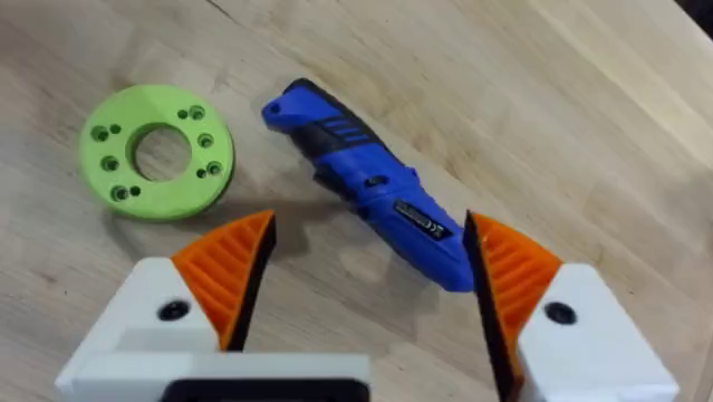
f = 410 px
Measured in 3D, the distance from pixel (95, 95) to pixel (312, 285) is 7 in.
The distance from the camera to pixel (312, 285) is 11 in.
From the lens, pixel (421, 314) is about 12 in away.
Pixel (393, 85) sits 12 in from the camera.
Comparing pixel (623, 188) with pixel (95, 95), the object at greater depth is pixel (623, 188).
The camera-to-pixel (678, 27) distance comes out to 15 in.
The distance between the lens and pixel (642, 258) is 14 in.
